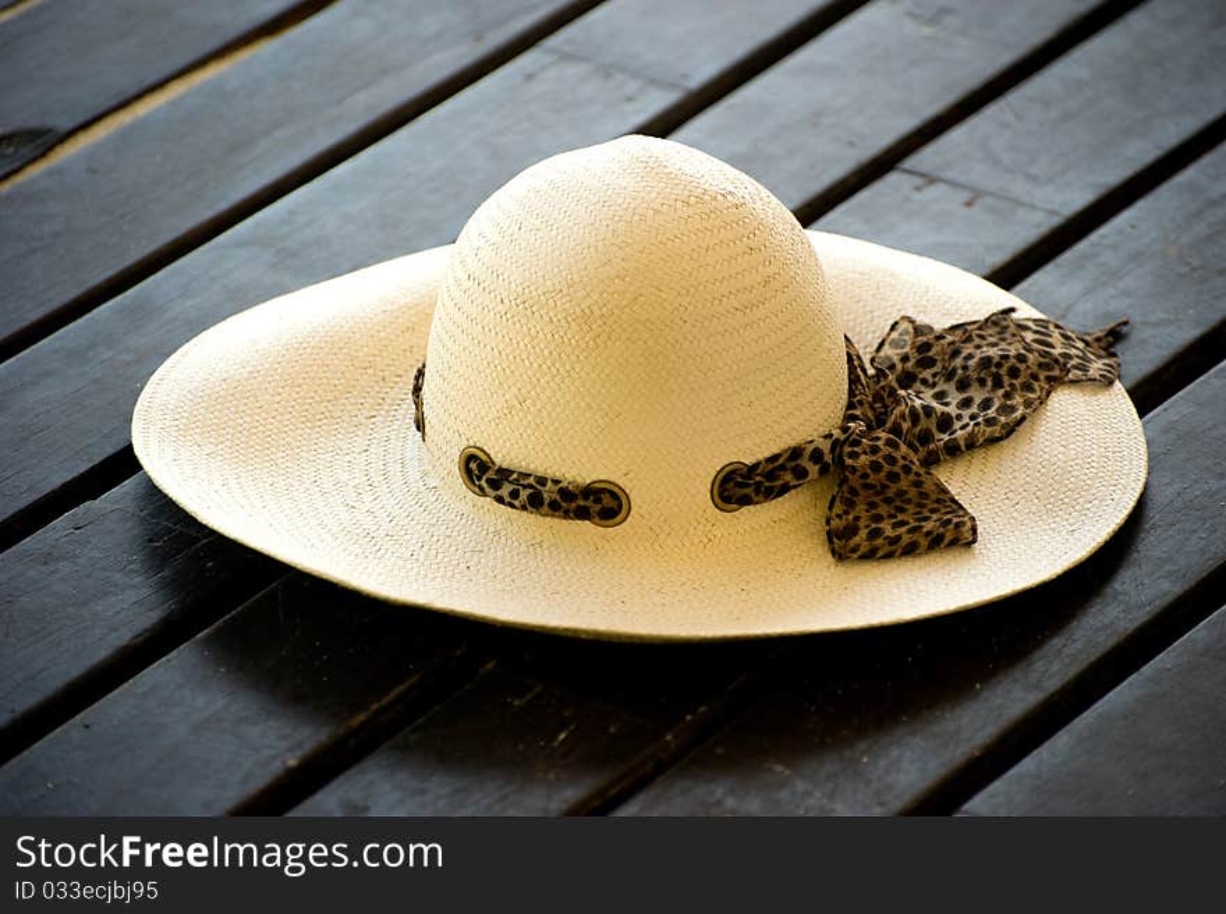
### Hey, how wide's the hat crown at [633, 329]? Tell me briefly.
I'd say 0.17 m.

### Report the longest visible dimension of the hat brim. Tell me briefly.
It comes to about 0.43 m.

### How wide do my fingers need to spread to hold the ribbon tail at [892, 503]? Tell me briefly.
It measures about 0.06 m.

